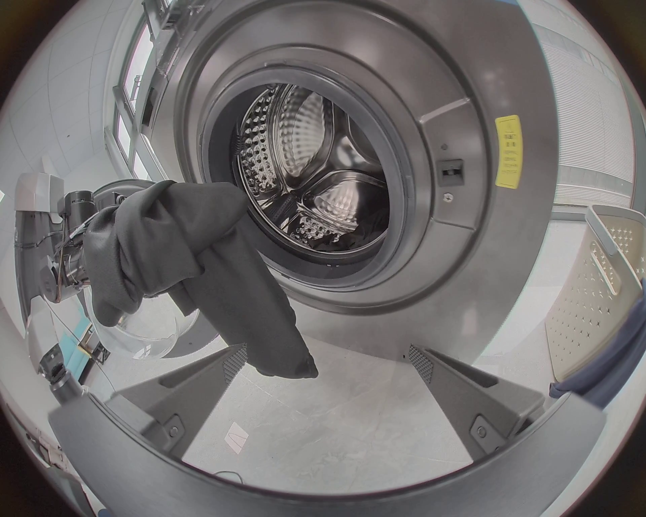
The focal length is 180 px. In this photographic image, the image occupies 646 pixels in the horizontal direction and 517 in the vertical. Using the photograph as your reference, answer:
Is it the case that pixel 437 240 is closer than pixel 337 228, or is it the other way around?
pixel 437 240

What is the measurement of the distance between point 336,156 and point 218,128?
0.295 m

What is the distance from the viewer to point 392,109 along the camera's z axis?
101 mm

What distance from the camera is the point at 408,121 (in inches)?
4.04

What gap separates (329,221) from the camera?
565mm

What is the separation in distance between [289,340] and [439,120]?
25.2 centimetres

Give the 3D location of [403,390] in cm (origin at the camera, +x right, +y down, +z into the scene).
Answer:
(19.8, 32.9, 34.3)

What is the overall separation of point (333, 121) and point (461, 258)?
395 mm

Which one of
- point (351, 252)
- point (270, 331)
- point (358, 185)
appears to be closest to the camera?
point (270, 331)

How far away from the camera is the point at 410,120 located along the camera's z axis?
10.2cm

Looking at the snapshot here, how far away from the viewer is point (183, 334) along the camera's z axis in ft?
1.078

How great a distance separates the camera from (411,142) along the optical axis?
11.2cm

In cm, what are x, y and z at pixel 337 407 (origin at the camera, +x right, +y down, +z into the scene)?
(3.8, 39.0, 36.5)

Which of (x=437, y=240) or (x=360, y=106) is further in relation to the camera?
(x=437, y=240)

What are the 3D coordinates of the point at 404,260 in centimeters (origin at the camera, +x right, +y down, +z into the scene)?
(9.3, 0.3, 18.8)

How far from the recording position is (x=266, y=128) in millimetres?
418

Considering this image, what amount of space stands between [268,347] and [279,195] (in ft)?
1.618

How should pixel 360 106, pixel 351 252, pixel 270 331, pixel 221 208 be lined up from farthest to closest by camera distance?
pixel 351 252 > pixel 270 331 > pixel 221 208 > pixel 360 106

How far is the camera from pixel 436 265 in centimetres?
17.0

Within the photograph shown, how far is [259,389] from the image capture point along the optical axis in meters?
0.466

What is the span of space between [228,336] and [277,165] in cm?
51.0

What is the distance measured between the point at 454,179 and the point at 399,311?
0.196 metres

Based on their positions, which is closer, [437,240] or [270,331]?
[437,240]
